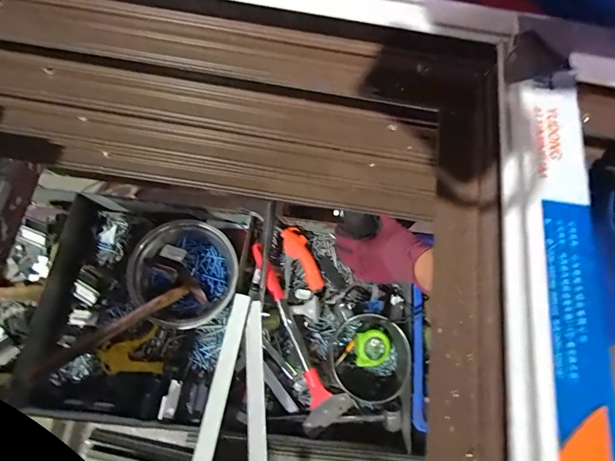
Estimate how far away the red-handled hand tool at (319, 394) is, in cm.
70.0
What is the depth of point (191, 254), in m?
0.687
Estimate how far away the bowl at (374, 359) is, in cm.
67.3
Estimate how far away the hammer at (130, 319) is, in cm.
64.4
